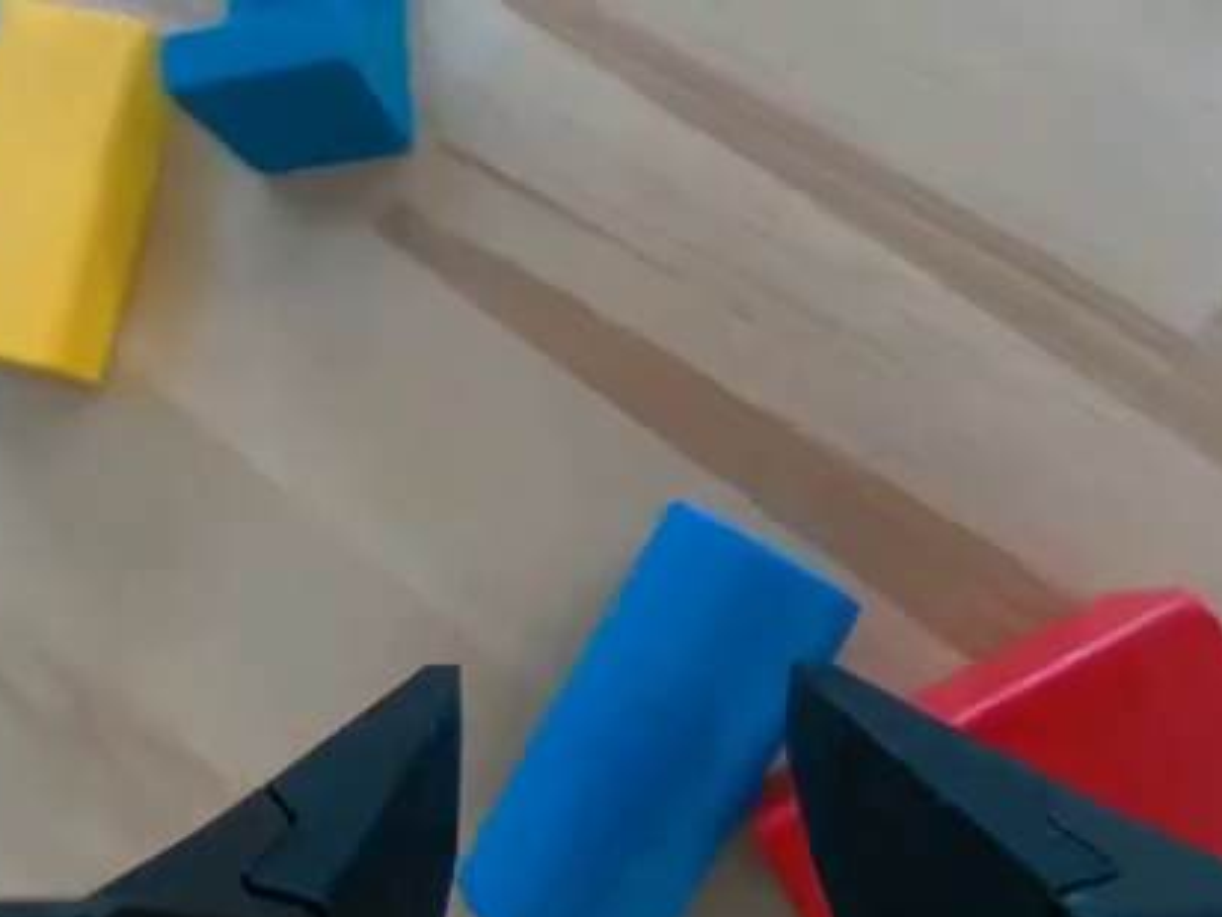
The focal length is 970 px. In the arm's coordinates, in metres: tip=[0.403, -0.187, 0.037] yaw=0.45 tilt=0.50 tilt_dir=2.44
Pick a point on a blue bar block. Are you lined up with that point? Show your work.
Blue bar block: pixel (651, 752)
Going straight down, the gripper lands at: (654, 691)
Error right in the picture ≈ 0.000 m
Error up in the picture ≈ -0.008 m
Picture right, in the arm's axes = (cos(yaw), sin(yaw)) = (cos(0.45), sin(0.45)) = (0.900, 0.435)
Picture up, in the arm's axes = (-sin(yaw), cos(yaw)) = (-0.435, 0.900)
Move = error right × picture right + error up × picture up = 0.000 × (0.900, 0.435) + (-0.008) × (-0.435, 0.900) = (0.003, -0.007) m
Goal = tip + move = (0.403, -0.187) + (0.003, -0.007) = (0.406, -0.194) m
Length of the move = √(0.003² + (-0.007)²) = 0.008 m
Lined up (within 0.02 m)? 0.008 < 0.02, so yes
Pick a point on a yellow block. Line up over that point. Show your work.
Yellow block: pixel (37, 182)
Going straight down, the gripper lands at: (654, 691)
Error right in the picture ≈ -0.104 m
Error up in the picture ≈ 0.083 m
Picture right, in the arm's axes = (cos(yaw), sin(yaw)) = (cos(0.45), sin(0.45)) = (0.900, 0.435)
Picture up, in the arm's axes = (-sin(yaw), cos(yaw)) = (-0.435, 0.900)
Move = error right × picture right + error up × picture up = -0.104 × (0.900, 0.435) + 0.083 × (-0.435, 0.900) = (-0.130, 0.029) m
Goal = tip + move = (0.403, -0.187) + (-0.130, 0.029) = (0.273, -0.158) m
Length of the move = √((-0.130)² + 0.029²) = 0.133 m
Lined up already (within 0.02 m)? 0.133 ≥ 0.02, so no
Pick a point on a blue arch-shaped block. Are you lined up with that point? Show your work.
Blue arch-shaped block: pixel (289, 72)
Going straight down, the gripper lands at: (654, 691)
Error right in the picture ≈ -0.052 m
Error up in the picture ≈ 0.090 m
Picture right, in the arm's axes = (cos(yaw), sin(yaw)) = (cos(0.45), sin(0.45)) = (0.900, 0.435)
Picture up, in the arm's axes = (-sin(yaw), cos(yaw)) = (-0.435, 0.900)
Move = error right × picture right + error up × picture up = -0.052 × (0.900, 0.435) + 0.090 × (-0.435, 0.900) = (-0.086, 0.058) m
Goal = tip + move = (0.403, -0.187) + (-0.086, 0.058) = (0.317, -0.129) m
Length of the move = √((-0.086)² + 0.058²) = 0.104 m
Lined up (within 0.02 m)? 0.104 ≥ 0.02, so no
